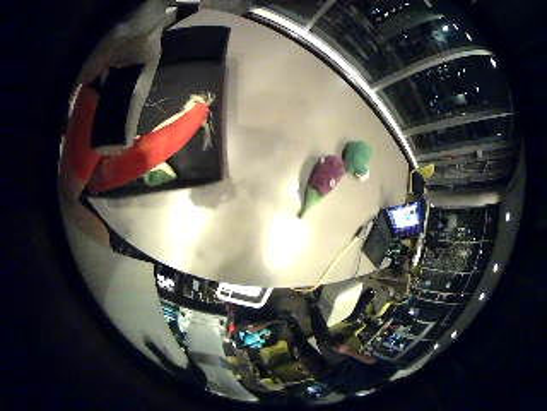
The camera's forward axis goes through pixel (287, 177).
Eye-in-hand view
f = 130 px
For the point at x=289, y=242 versus the point at x=211, y=249, closer to the camera is the point at x=211, y=249.
For the point at x=183, y=178 versus the point at x=245, y=101, closer to the camera is the point at x=183, y=178.
For the point at x=228, y=178 versus the point at x=347, y=71, closer to the camera is the point at x=228, y=178.
The camera depth at the point at x=187, y=216 is twenty-four centimetres.
